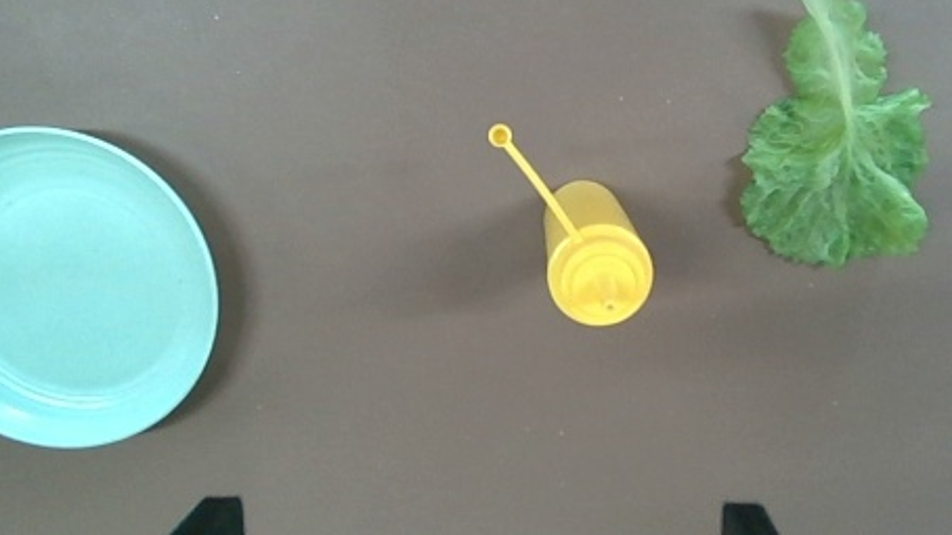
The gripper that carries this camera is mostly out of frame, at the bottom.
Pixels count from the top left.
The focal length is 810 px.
Image-frame vertical shift to point the gripper at the green lettuce leaf at (835,158) ... Up
jaw tip to the yellow squeeze bottle at (602,273) distance ... 0.198 m
remaining stroke from the jaw tips to the mint-green plate at (51,280) ... 0.340 m
the mint-green plate at (51,280) offset from gripper (L/R) ... Left 0.292 m
the green lettuce leaf at (835,158) range from camera ... 0.477 m
the green lettuce leaf at (835,158) left or right of hand ... Right
